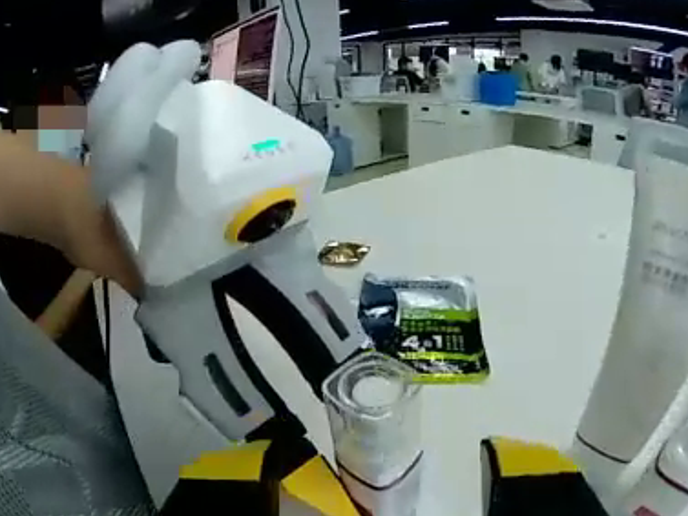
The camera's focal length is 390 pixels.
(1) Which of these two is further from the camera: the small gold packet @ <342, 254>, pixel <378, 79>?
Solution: Pixel <378, 79>.
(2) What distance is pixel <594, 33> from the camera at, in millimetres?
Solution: 4152 mm.
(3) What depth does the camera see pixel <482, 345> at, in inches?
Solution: 11.7 in.
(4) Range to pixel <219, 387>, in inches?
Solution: 5.3 in.
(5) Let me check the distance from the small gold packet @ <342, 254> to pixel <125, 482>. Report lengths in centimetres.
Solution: 36.2 cm.
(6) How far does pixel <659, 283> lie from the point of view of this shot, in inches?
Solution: 4.6 in.
